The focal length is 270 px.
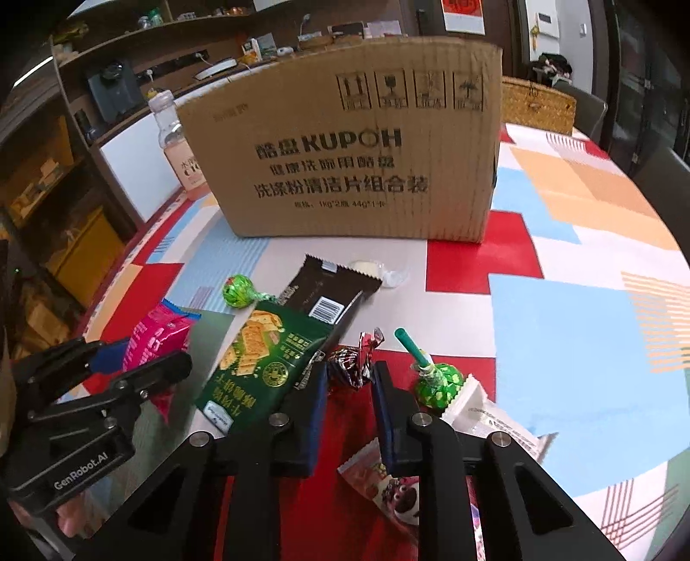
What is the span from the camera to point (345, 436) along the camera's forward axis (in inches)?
5.15

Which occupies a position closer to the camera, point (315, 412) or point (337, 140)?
point (315, 412)

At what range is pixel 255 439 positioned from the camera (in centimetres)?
6.6

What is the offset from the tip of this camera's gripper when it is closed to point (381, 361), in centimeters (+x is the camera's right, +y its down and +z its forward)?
(1.3, -0.9, -1.8)

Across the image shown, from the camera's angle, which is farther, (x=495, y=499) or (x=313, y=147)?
(x=313, y=147)

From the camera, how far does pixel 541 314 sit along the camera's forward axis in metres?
0.148

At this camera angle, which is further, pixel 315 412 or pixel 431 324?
pixel 431 324

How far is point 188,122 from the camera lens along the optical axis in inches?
5.70

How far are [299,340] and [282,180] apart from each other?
0.121 m

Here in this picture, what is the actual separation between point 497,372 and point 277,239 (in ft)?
0.700

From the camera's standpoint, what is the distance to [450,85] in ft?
0.331

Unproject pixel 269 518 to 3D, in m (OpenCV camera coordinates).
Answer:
(-0.017, 0.048, 0.041)

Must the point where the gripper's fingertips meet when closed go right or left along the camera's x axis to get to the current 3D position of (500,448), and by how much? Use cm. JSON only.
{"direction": "right", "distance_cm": 4.3}

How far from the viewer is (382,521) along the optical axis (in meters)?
0.098

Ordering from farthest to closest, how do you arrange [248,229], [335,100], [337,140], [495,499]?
[248,229], [337,140], [335,100], [495,499]

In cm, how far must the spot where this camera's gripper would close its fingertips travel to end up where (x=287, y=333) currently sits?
4.1

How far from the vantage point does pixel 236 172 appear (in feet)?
0.600

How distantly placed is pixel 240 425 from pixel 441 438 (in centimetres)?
10.1

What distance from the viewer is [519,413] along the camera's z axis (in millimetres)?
117

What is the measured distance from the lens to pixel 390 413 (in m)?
0.082

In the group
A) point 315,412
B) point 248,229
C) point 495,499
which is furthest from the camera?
point 248,229

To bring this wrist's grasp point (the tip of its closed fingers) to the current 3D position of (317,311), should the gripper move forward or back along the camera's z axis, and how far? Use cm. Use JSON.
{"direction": "forward", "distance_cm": 3.0}

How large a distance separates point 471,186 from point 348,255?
0.355 feet

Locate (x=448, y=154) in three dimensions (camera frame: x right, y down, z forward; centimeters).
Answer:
(6.1, -8.7, 13.8)

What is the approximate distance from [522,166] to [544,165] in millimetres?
46

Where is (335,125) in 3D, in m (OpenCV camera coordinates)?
(-0.008, -0.106, 0.140)

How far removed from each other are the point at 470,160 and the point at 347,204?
0.095 metres
